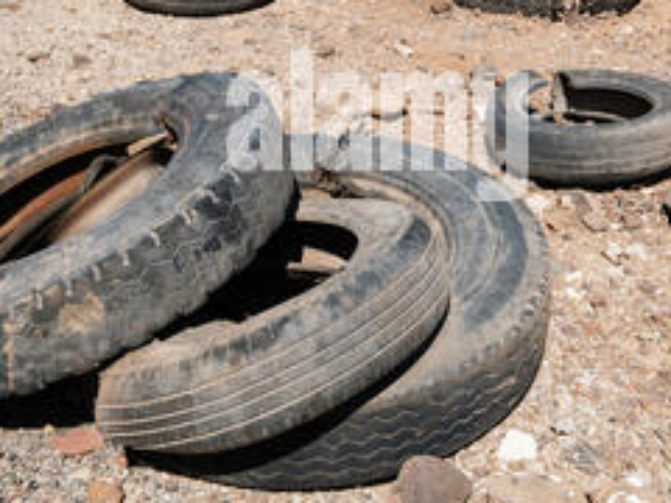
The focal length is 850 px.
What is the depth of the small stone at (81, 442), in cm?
324.0
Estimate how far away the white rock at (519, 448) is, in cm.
323.8
